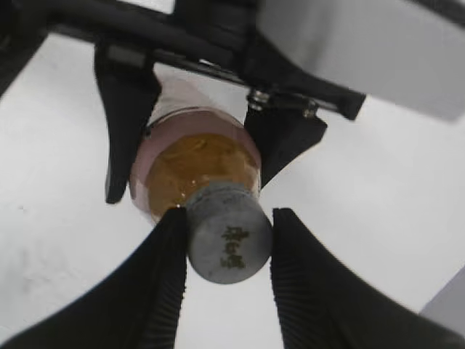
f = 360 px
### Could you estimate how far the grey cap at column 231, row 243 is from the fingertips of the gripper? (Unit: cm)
That's about 1.4 centimetres.

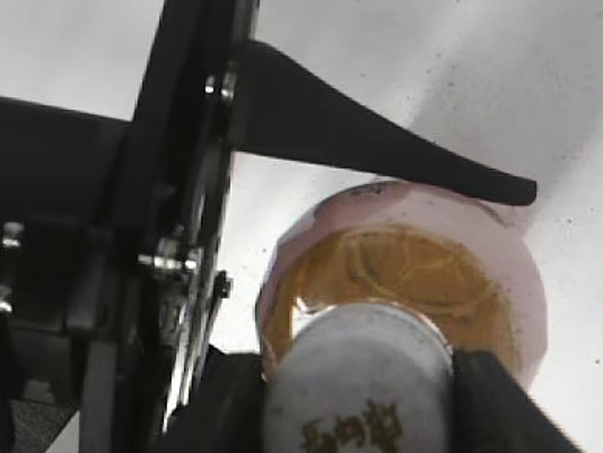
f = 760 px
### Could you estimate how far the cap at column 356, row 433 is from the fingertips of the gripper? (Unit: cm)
That's about 1.5 centimetres.

